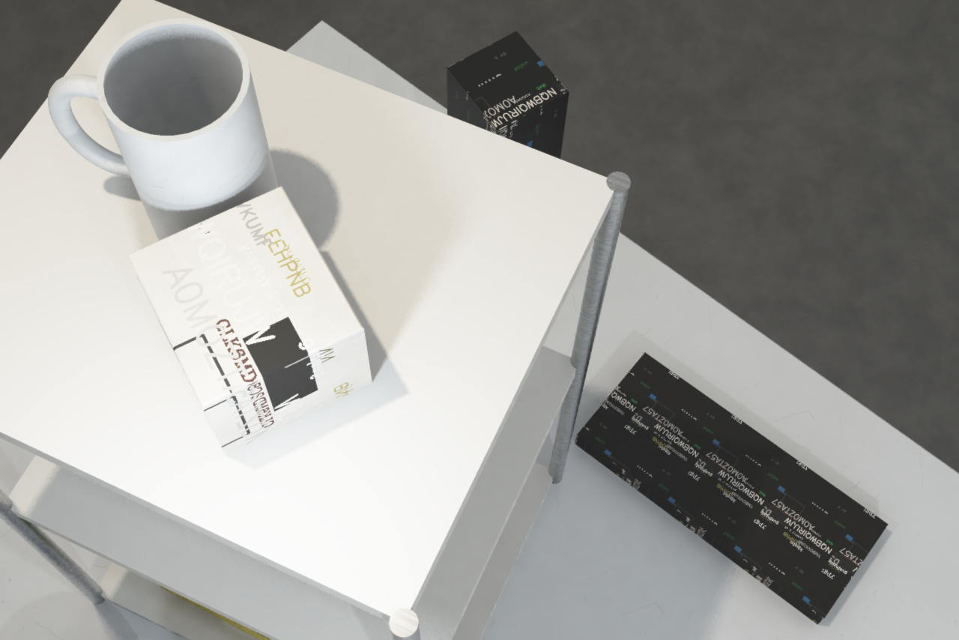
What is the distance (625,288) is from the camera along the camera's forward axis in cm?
113.5

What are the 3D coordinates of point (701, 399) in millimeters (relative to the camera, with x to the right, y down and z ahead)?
(190, 68, 1062)

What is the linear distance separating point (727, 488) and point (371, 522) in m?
0.535

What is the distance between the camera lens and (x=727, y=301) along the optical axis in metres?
1.837

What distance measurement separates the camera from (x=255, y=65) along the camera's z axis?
2.197 ft

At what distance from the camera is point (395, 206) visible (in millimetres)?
632

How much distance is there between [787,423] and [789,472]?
0.191 feet

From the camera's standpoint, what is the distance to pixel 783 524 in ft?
3.329

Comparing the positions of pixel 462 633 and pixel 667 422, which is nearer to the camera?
pixel 462 633

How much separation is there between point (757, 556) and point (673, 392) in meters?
0.154

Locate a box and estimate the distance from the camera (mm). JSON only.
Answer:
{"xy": [254, 318], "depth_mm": 536}

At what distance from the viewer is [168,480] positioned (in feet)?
1.855

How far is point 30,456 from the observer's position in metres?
1.054

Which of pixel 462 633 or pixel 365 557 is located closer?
pixel 365 557

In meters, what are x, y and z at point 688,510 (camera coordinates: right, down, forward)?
(0.172, 0.156, 1.018)

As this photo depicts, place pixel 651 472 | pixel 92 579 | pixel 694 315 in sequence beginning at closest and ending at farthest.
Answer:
1. pixel 92 579
2. pixel 651 472
3. pixel 694 315

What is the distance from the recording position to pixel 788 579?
3.262 ft

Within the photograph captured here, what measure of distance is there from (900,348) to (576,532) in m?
0.951
